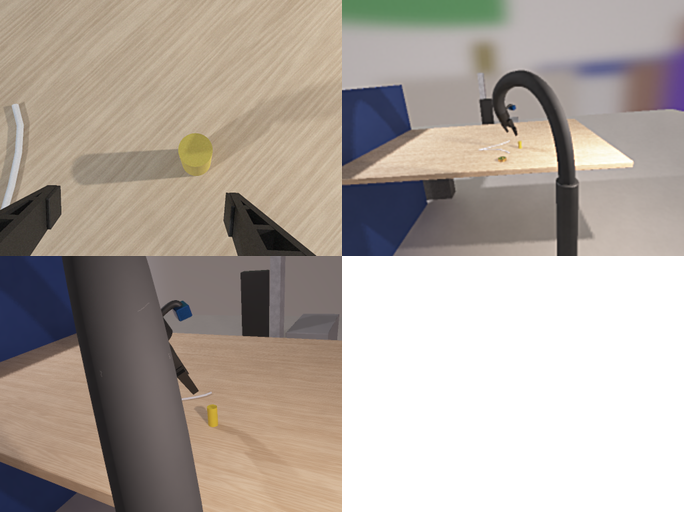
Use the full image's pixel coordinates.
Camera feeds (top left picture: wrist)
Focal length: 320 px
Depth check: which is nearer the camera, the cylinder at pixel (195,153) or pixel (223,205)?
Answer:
The cylinder at pixel (195,153)
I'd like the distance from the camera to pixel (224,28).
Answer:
28.1 centimetres
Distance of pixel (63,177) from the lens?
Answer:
25.7 centimetres
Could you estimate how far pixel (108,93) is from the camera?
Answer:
27.4 centimetres
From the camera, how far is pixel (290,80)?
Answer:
26.2 centimetres
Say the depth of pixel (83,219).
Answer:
24.6 centimetres
